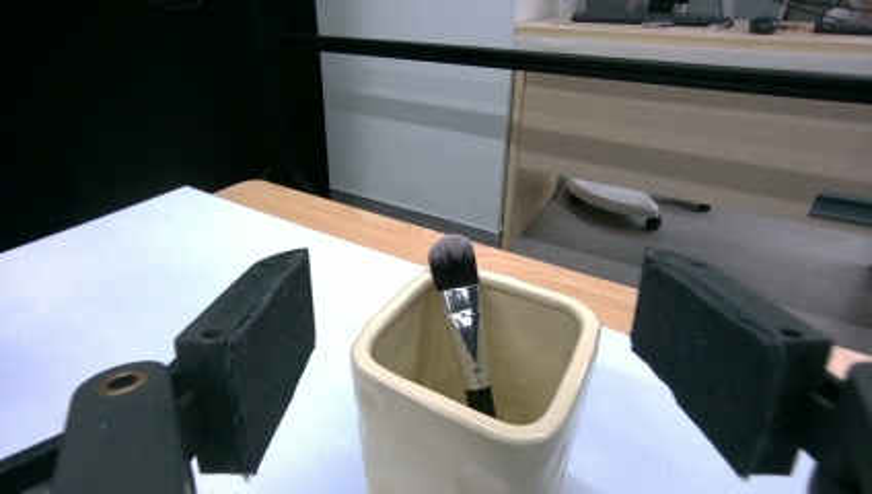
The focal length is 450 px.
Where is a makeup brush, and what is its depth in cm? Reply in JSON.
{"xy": [453, 268], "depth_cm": 19.6}
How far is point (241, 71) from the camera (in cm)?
140.7
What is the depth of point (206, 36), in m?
1.29
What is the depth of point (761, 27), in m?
1.08
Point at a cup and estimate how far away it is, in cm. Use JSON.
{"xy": [437, 447], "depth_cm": 14.7}
